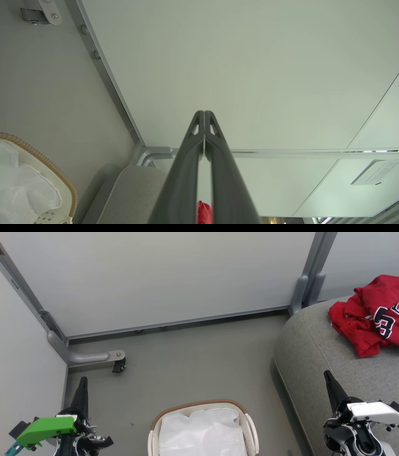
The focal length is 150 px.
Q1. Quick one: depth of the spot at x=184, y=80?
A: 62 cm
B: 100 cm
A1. A

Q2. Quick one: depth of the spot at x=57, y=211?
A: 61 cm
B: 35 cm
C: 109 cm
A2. B

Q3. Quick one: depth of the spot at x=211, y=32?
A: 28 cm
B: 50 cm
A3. B

